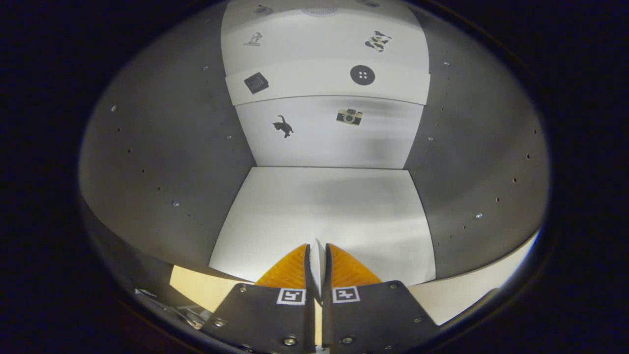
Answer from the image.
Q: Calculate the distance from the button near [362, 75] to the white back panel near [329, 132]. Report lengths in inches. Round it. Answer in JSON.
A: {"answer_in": 5}
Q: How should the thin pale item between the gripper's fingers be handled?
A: Hold it with a light, even grip so that it doesn't bend or slip.
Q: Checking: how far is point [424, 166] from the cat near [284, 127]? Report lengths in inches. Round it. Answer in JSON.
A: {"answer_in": 10}
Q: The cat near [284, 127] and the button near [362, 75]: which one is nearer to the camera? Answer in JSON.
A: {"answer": "button"}
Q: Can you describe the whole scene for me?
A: A fisheye view looks past a gripper with two orange fingers and black-and-white square markers into a space with dark grey side walls. Pale panels run up the middle, and the farther ones carry small pictures, including a camera and a black cat. A thin, pale item stands upright between the fingers.
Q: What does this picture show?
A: It shows a two-fingered orange gripper facing pale panels decorated with small pictures, with dark grey walls on either side.
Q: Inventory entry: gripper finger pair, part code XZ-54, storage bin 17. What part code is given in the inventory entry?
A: XZ-54
